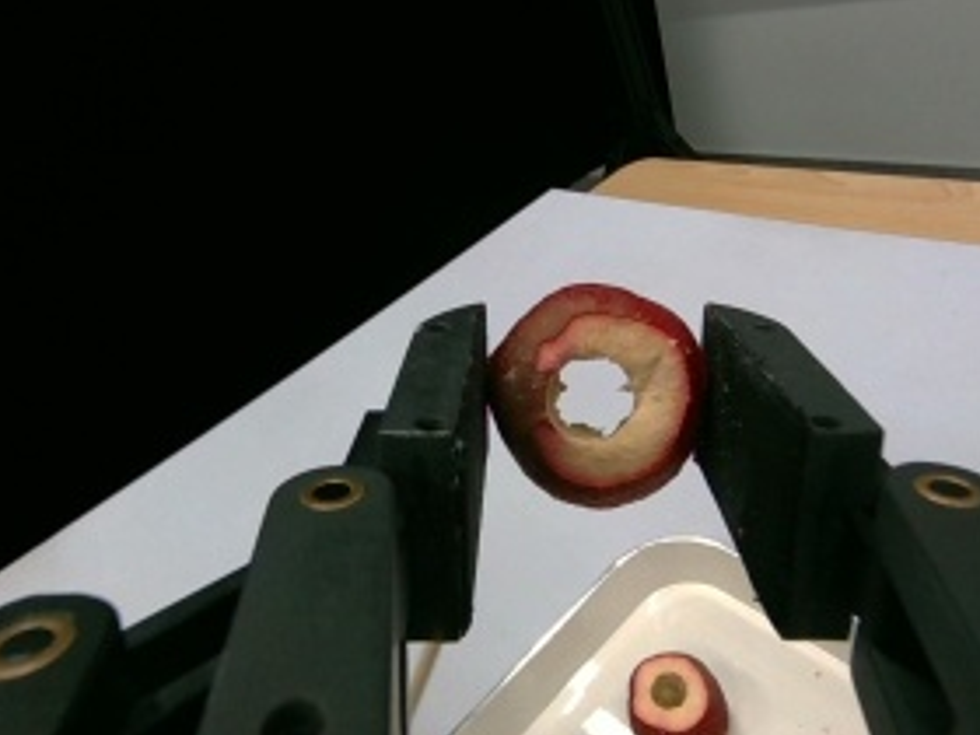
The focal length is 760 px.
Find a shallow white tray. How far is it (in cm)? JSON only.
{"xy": [673, 603], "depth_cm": 27.6}
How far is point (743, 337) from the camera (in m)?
0.088
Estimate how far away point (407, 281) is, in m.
1.462
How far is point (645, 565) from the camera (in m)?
0.280
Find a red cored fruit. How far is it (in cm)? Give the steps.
Position in the image: (589, 323)
Edges: (598, 285), (598, 505)
Apparent span = 505 - 285 = 220 px
True span ≈ 2.3 cm
Distance from the camera = focal length × true span / apparent span = 760 × 2.3 / 220 = 7.9 cm
